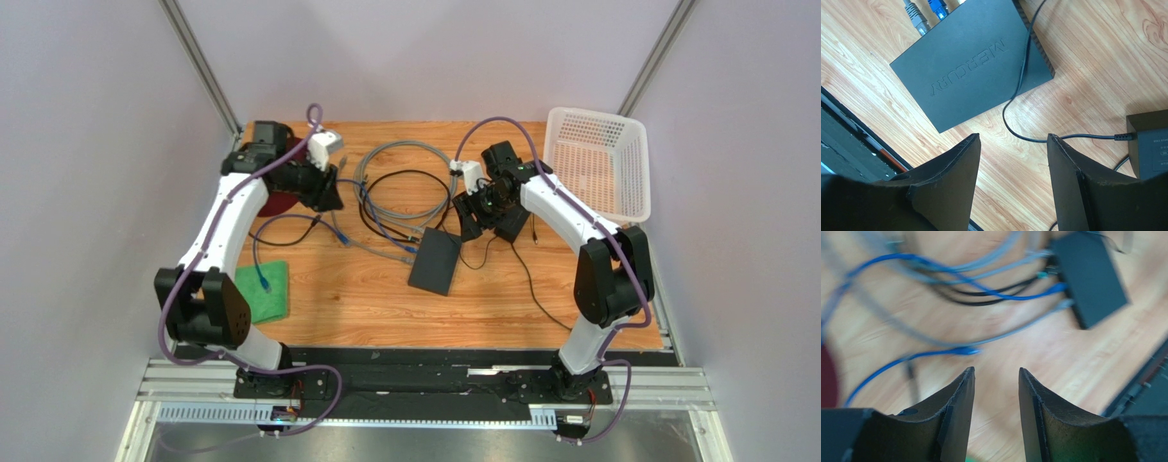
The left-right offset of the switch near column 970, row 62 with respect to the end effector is 1.7 inches to the left.
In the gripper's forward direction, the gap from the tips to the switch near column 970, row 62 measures 3.6 inches.
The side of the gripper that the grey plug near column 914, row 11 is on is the left.
